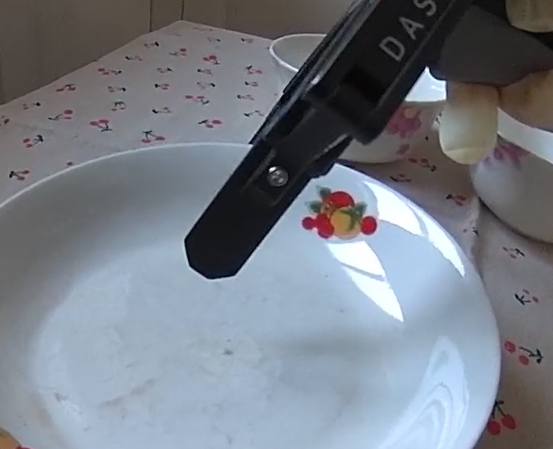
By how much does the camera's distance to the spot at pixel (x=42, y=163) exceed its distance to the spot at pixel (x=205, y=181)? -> Relative to the camera, the spot at pixel (x=42, y=163) is deeper than the spot at pixel (x=205, y=181) by 6.7 cm.
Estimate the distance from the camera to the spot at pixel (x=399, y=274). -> The depth of the spot at pixel (x=399, y=274) is 19.3 cm.
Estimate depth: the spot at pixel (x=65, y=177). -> The spot at pixel (x=65, y=177) has a depth from the camera of 20.9 cm.
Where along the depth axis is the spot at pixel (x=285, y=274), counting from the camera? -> The distance from the camera to the spot at pixel (x=285, y=274) is 21.0 cm.
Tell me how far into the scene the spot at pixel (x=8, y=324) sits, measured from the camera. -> The image puts the spot at pixel (x=8, y=324) at a depth of 17.1 cm.
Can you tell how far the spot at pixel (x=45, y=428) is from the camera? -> Looking through the camera, the spot at pixel (x=45, y=428) is about 14.9 cm away.
